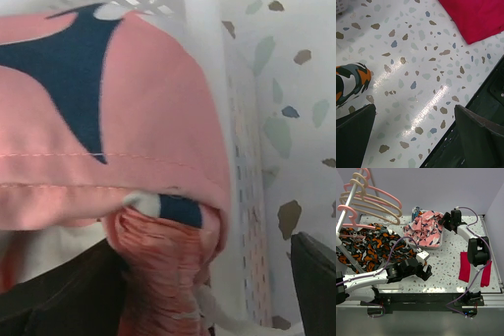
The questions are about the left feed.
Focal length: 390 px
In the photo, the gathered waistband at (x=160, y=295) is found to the left of the gripper.
